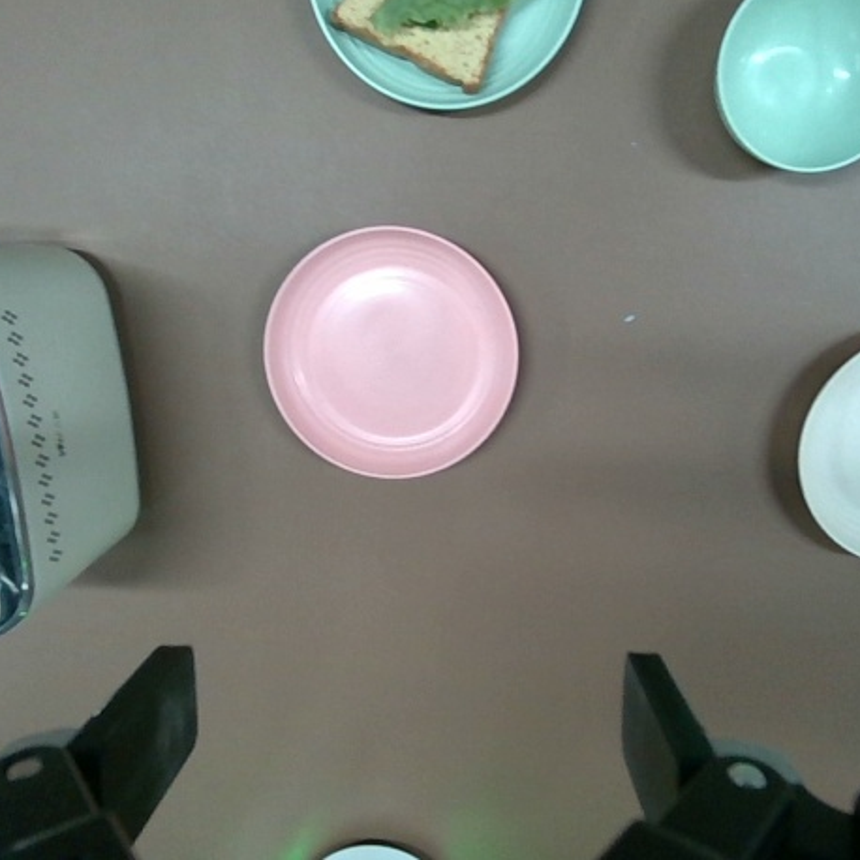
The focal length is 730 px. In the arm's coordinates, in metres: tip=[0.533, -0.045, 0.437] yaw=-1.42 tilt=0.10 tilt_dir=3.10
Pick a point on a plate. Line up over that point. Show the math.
Plate: pixel (389, 344)
Going straight down, the gripper lands at: (454, 392)
Gap right in the picture ≈ -0.052 m
Gap up in the picture ≈ 0.040 m
Picture right, in the arm's axes = (cos(yaw), sin(yaw)) = (cos(-1.42), sin(-1.42)) = (0.150, -0.989)
Picture up, in the arm's axes = (-sin(yaw), cos(yaw)) = (0.989, 0.150)
Move = gap right × picture right + gap up × picture up = -0.052 × (0.150, -0.989) + 0.040 × (0.989, 0.150) = (0.032, 0.057) m
Goal = tip + move = (0.533, -0.045) + (0.032, 0.057) = (0.565, 0.012) m
Distance to move = √(0.032² + 0.057²) = 0.065 m
Already lined up (within 0.02 m)? 0.065 ≥ 0.02, so no
